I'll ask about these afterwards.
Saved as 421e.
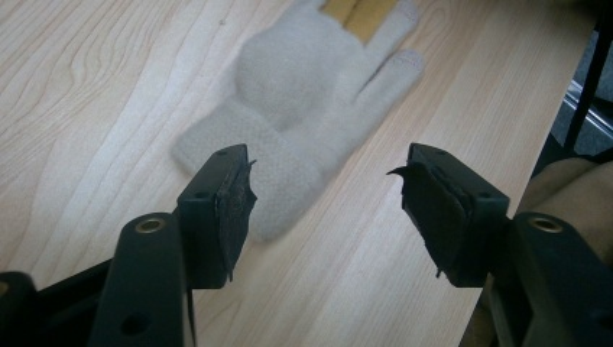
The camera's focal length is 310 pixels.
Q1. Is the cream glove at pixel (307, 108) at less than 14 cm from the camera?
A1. no

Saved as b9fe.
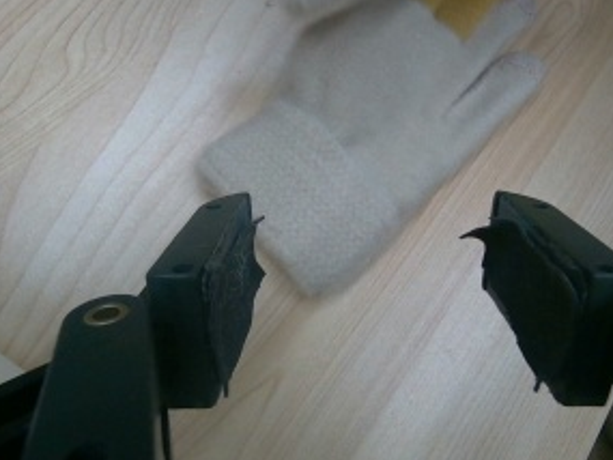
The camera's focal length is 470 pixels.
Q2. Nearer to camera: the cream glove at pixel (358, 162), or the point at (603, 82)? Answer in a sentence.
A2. I'd say the cream glove at pixel (358, 162).

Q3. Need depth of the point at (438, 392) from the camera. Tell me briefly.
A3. Looks like 18.7 cm.

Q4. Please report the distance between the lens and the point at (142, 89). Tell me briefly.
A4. About 21.0 cm.

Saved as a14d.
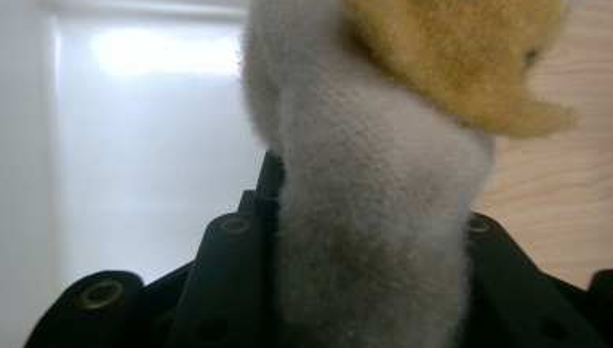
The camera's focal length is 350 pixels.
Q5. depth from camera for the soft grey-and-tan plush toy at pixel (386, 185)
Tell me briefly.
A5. Maybe 6.0 cm.

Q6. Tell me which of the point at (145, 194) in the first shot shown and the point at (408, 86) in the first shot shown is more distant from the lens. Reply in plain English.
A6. The point at (408, 86) in the first shot shown, by depth.

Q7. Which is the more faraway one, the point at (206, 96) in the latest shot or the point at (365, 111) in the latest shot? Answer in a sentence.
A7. That's the point at (206, 96) in the latest shot.

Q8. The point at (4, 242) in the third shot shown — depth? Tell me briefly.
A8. 21.8 cm.

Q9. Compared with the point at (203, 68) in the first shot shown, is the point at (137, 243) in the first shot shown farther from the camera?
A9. no

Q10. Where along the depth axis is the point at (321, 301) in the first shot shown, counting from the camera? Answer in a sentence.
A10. It's roughly 17.9 cm from the lens.

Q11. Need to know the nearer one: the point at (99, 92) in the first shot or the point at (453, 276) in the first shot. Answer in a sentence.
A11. The closer one is the point at (453, 276) in the first shot.

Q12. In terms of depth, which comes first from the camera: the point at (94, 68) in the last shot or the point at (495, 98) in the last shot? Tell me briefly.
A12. The point at (495, 98) in the last shot, it seems.

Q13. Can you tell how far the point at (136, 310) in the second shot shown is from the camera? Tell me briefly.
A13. Approximately 7.4 cm.

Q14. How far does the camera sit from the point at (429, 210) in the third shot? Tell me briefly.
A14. 6.1 cm from the camera.

